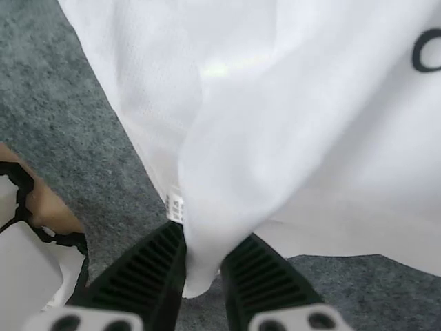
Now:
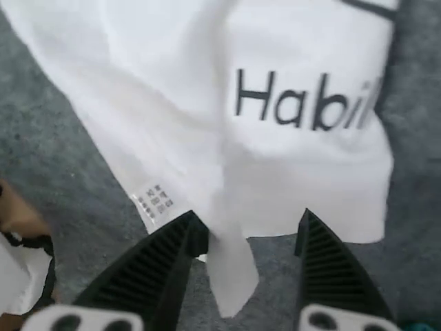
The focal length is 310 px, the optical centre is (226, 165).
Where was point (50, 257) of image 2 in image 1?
[84, 256]
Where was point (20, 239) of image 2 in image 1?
[53, 235]
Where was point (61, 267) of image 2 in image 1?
[95, 266]
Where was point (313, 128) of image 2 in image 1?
moved
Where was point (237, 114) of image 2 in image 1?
moved
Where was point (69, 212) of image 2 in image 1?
[104, 210]
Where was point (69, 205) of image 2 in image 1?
[104, 203]
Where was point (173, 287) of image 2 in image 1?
on the gripper
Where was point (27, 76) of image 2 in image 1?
[64, 61]
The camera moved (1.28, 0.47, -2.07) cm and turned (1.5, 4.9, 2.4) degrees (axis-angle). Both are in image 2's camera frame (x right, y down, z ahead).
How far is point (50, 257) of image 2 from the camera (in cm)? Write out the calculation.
Same point in image 1: (84, 256)
Lens distortion: small
Corrected for the turn = (84, 256) rotated by (-1.5, -4.9, -2.4) degrees = (54, 276)
Shift in y = 276 - 257 = 19 px
Pixels from centre = 276 - 165 = 111 px
Depth = (focal length · move down - pixels from centre · move ahead) / shift = (310 · 0.47 - 111 · (-2.07)) / 19 = (145.7 - (-229.77)) / 19 = 375.47 / 19 = 19.8 cm
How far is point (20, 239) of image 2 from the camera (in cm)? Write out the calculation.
Same point in image 1: (53, 235)
Lens distortion: small
Corrected for the turn = (53, 235) rotated by (-1.5, -4.9, -2.4) degrees = (19, 256)
Shift in y = 256 - 239 = 17 px
Pixels from centre = 256 - 165 = 91 px
Depth = (focal length · move down - pixels from centre · move ahead) / shift = (310 · 0.47 - 91 · (-2.07)) / 17 = (145.7 - (-188.37)) / 17 = 334.07 / 17 = 19.7 cm
